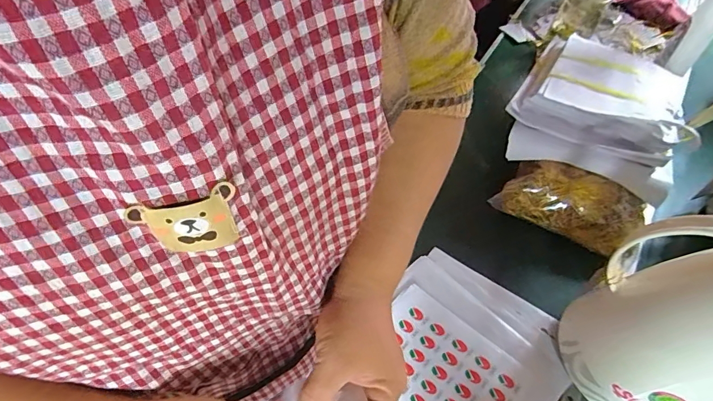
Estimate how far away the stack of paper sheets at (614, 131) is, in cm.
60.8
